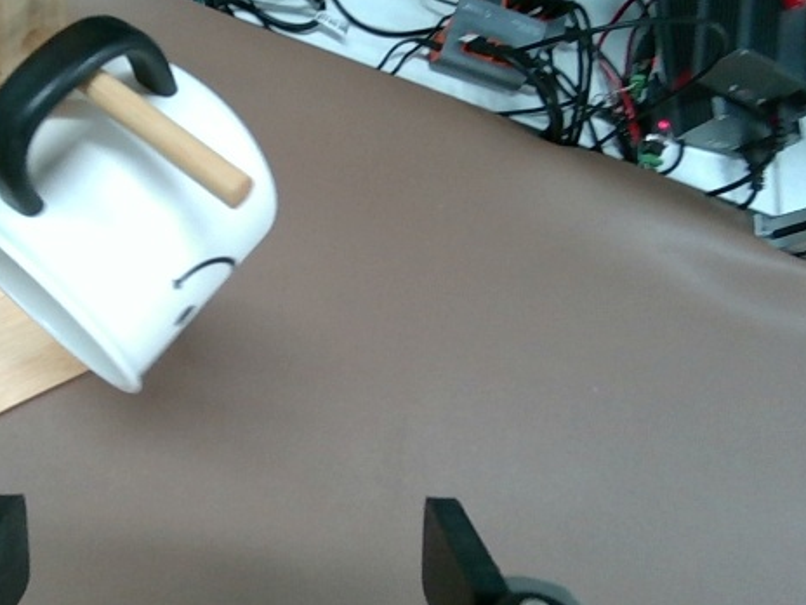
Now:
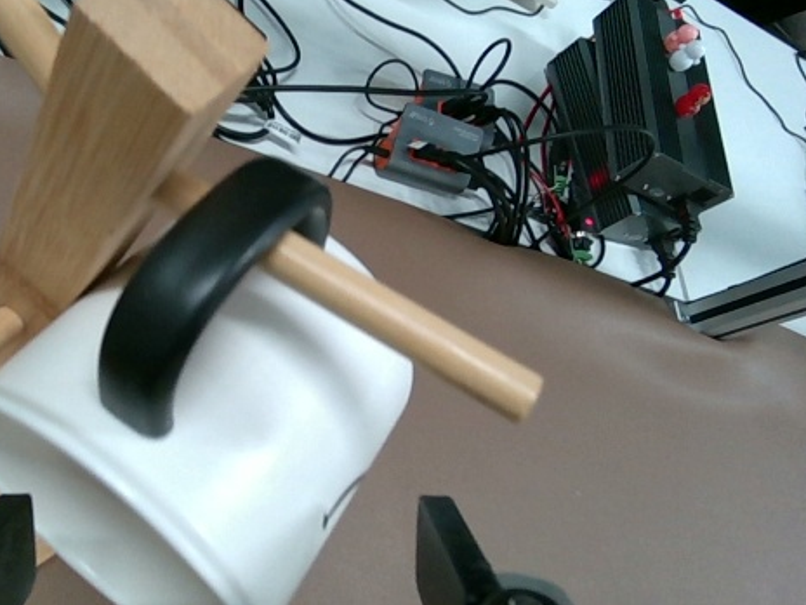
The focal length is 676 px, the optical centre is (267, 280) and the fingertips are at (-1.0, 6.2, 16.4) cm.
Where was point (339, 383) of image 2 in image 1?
[172, 191]
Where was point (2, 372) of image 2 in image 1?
out of view
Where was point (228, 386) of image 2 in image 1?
[85, 187]
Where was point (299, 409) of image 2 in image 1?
[140, 205]
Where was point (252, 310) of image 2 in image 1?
[109, 137]
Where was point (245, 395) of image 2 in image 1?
[97, 193]
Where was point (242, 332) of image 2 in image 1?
[98, 152]
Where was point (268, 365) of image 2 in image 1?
[116, 175]
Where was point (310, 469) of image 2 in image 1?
[152, 244]
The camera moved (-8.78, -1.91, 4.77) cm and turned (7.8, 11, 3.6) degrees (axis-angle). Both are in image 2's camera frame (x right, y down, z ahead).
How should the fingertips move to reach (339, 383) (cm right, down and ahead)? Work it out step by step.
In image 1: (172, 191)
Lens distortion: small
With the camera's turn undone = (172, 191) rotated by (-7.8, -11, -3.6) degrees = (33, 292)
Parallax in x = 33 - 339 = -306 px
Pixels from centre = 33 - 267 = -234 px
Depth = (focal length * move right - pixels from centre * move ahead) / parallax = (676 * (-8.78) - (-234) * 4.77) / (-306) = (-5935.28 - (-1116.18)) / (-306) = -4819.1 / (-306) = 15.7 cm
Right of the camera = (x - centre x) * depth / focal length = (339 - 267) * 15.7 / 676 = 1.7 cm
Down from the camera = (y - centre y) * depth / focal length = (383 - 280) * 15.7 / 676 = 2.4 cm
From the fingertips = (right, down, depth) - fingertips = (1.7, 2.4, 15.7) - (-1.0, 6.2, 16.4) = (2.7, -3.8, -0.7) cm
Would closing now pinch that exact spot? no
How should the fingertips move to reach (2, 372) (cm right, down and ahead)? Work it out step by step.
In image 1: out of view, so can't triangulate
Depth ~ 14.9 cm
Right of the camera = (x - centre x) * depth / focal length = (2 - 267) * 14.9 / 676 = -5.8 cm
Down from the camera = (y - centre y) * depth / focal length = (372 - 280) * 14.9 / 676 = 2.0 cm
From the fingertips = (right, down, depth) - fingertips = (-5.8, 2.0, 14.9) - (-1.0, 6.2, 16.4) = (-4.8, -4.2, -1.5) cm
Would closing now pinch that exact spot? no
